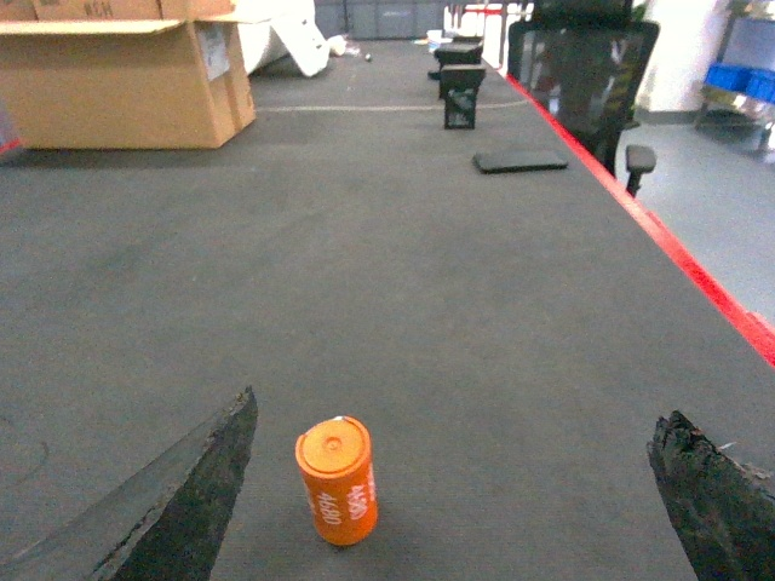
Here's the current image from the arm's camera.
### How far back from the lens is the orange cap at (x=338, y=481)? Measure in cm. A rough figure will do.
I'd say 28 centimeters.

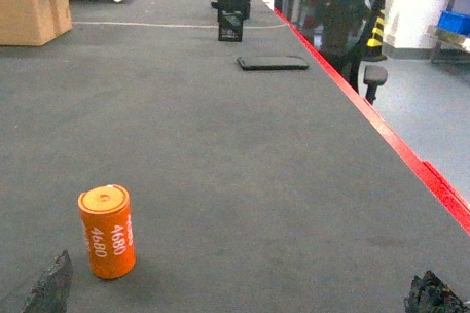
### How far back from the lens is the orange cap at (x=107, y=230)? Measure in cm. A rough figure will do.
I'd say 36 centimeters.

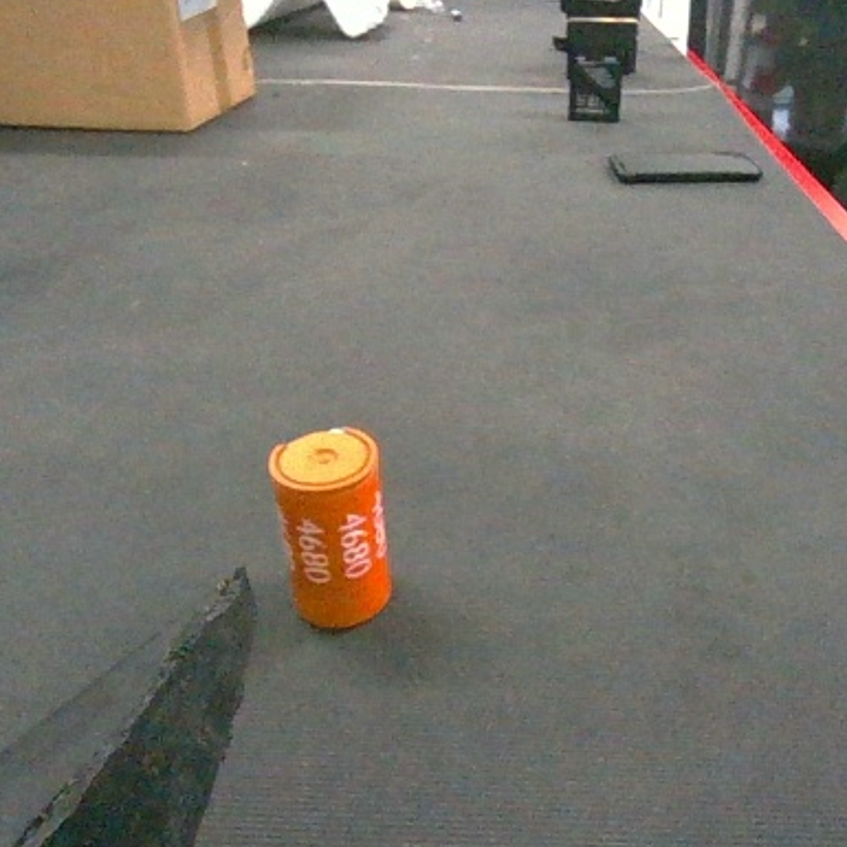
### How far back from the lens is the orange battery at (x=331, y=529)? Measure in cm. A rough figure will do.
I'd say 36 centimeters.

